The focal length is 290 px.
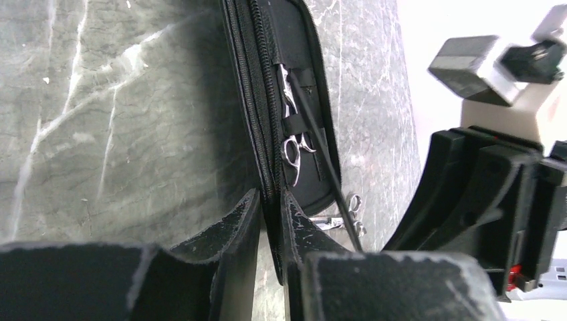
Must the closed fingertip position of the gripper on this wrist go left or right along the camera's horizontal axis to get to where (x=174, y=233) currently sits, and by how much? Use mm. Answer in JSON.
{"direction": "left", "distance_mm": 60}

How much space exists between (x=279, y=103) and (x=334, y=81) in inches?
5.91

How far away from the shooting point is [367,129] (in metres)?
0.456

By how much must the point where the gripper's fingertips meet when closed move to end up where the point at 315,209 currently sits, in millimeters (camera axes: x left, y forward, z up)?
(-39, 135, -29)

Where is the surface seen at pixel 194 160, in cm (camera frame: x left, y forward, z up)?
(5.9, 19.2, 0.1)

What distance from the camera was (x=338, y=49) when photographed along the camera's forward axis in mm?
401

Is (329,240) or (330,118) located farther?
(330,118)

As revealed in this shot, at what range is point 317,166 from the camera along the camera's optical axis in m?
0.292

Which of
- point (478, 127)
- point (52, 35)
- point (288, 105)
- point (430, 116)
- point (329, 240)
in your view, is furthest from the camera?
point (430, 116)

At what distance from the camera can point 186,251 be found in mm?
73

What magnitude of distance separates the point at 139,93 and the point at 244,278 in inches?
5.18

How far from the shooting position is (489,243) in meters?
0.180

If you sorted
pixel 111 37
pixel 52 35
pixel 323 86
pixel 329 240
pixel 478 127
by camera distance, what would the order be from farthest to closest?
pixel 323 86, pixel 478 127, pixel 111 37, pixel 52 35, pixel 329 240

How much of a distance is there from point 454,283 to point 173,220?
6.64 inches

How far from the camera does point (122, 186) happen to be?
0.503ft

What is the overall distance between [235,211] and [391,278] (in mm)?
82

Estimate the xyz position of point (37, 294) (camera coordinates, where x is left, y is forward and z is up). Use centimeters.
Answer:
(2.6, 3.0, -1.4)

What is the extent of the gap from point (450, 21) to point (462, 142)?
0.673 metres

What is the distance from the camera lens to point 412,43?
2.466 ft

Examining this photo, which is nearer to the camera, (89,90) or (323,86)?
(89,90)

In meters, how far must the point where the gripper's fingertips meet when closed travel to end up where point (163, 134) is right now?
0.080

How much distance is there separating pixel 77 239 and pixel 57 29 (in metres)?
0.101

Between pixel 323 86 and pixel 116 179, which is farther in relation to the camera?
pixel 323 86

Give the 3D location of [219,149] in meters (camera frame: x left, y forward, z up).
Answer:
(0.046, 0.210, 0.009)

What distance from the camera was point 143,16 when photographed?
0.173 metres

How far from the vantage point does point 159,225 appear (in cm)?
16.8

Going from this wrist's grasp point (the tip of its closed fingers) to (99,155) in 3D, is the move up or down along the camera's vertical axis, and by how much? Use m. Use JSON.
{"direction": "up", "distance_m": 0.021}
